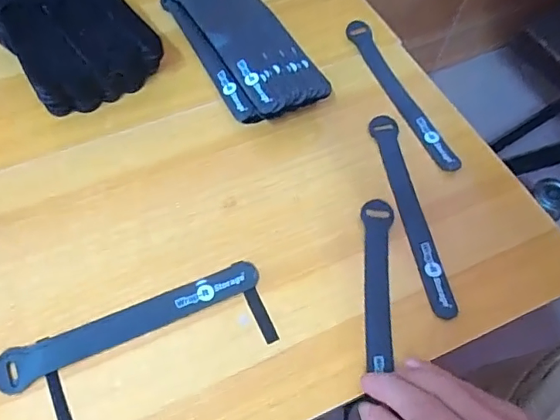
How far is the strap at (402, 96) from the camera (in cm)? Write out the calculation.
Edge pixels: (350, 21), (453, 171)
Physical span ≈ 17.5 cm
Apparent span = √((453 - 350)² + (171 - 21)²) = 182 px
Focal length ≈ 510 px
Depth = focal length × physical span / apparent span = 510 × 17.5 / 182 = 49.0 cm
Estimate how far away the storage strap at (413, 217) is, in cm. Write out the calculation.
Edge pixels: (378, 116), (449, 319)
Physical span ≈ 18.2 cm
Apparent span = √((449 - 378)² + (319 - 116)²) = 215 px
Depth = focal length × physical span / apparent span = 510 × 18.2 / 215 = 43.2 cm
